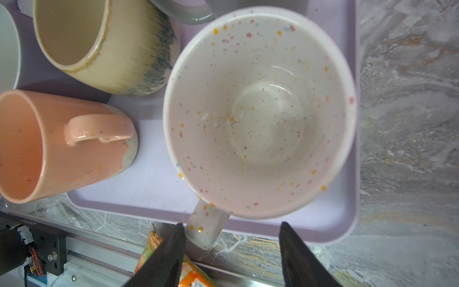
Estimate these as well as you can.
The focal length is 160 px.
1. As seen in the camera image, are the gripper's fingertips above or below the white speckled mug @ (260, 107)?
Below
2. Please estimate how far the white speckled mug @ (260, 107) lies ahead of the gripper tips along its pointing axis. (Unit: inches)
About 3.2 in
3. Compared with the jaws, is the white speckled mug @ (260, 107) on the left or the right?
Right
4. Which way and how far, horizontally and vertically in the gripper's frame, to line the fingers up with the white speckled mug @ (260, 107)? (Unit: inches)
Right: 1.2 in and up: 1.8 in
